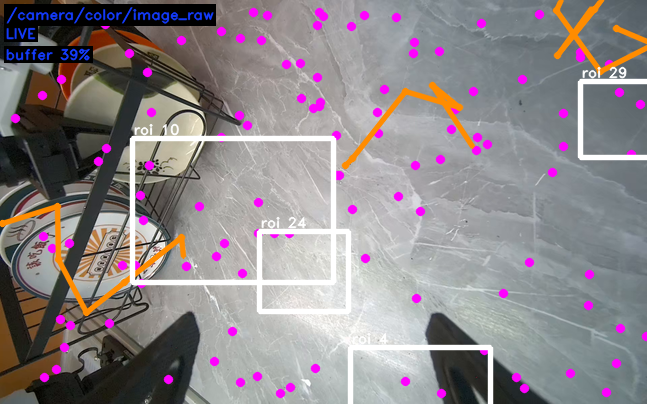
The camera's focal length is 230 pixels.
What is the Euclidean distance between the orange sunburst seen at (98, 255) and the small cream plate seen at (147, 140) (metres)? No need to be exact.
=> approx. 0.20 m
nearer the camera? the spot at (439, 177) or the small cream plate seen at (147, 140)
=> the spot at (439, 177)
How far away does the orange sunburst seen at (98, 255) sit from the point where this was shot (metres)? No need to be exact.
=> approx. 0.36 m
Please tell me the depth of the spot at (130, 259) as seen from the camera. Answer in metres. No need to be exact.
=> approx. 0.40 m
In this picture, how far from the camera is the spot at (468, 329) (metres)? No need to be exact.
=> approx. 0.23 m
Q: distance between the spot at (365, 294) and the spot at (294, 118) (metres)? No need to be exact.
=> approx. 0.24 m
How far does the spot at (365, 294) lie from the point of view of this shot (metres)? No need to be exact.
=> approx. 0.27 m
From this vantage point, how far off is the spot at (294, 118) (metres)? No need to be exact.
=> approx. 0.32 m
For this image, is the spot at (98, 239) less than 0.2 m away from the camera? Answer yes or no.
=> no
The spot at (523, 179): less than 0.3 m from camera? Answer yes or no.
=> yes
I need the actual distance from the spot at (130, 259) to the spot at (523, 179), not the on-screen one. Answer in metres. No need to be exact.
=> approx. 0.57 m
